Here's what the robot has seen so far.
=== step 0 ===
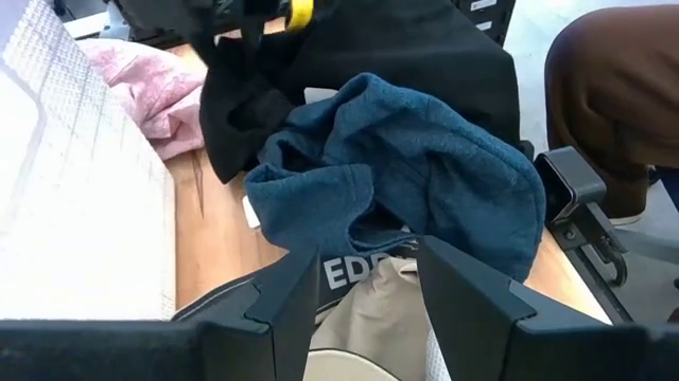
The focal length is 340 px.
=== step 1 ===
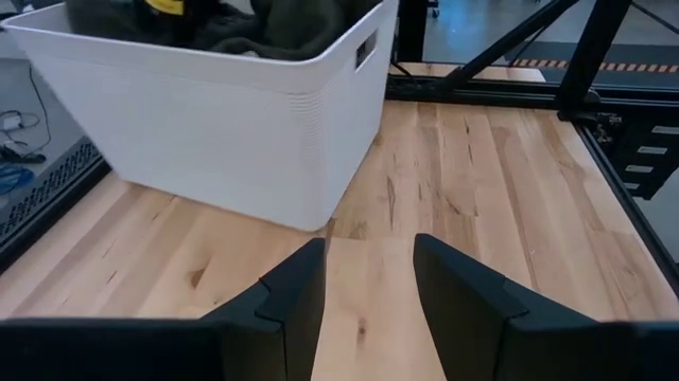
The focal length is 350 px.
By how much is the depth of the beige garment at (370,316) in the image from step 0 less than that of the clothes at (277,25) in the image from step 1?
5.7 inches
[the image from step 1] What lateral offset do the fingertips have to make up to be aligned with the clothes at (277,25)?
left 3.1 inches
